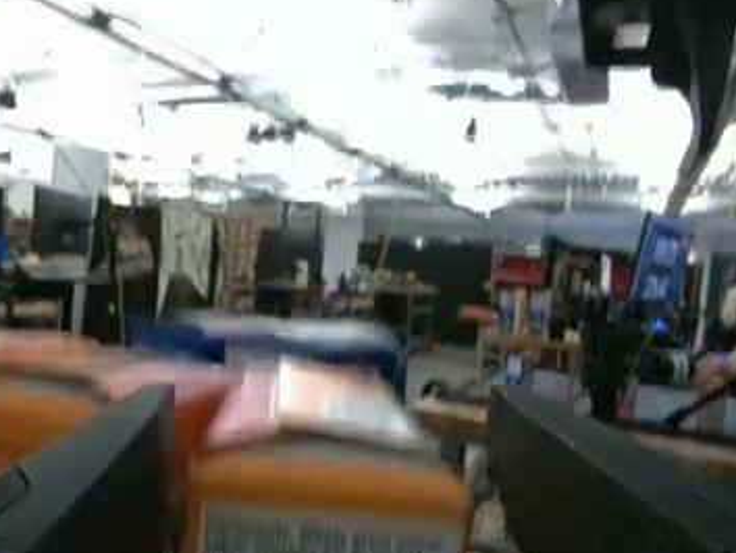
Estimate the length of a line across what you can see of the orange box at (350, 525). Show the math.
Real size ≈ 4.0 cm
Edges: (187, 510), (467, 536)
Size in the image = √((467 - 187)² + (536 - 510)²) = 281 px
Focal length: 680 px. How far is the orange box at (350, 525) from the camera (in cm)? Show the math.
Distance from the camera = focal length × real size / size in the image = 680 × 4.0 / 281 = 9.7 cm
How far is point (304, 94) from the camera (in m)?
5.051
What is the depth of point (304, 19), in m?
4.303
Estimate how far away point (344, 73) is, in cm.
490.5
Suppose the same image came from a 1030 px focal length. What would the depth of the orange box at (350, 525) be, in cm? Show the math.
Distance from the camera = focal length × real size / size in the image = 1030 × 4.0 / 281 = 14.7 cm
